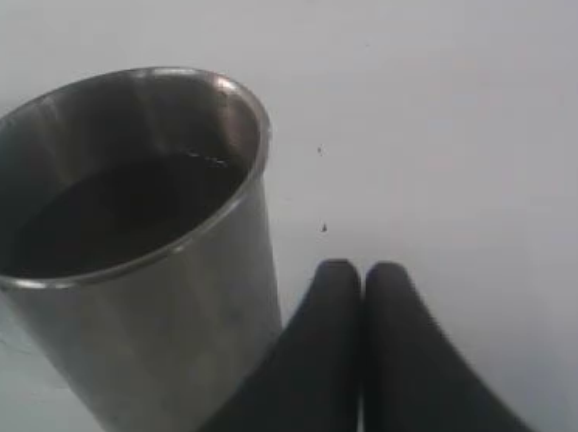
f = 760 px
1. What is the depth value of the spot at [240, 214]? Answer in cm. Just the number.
20.2
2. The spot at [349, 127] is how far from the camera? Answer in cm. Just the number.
42.8
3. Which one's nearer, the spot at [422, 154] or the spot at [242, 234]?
spot at [242, 234]
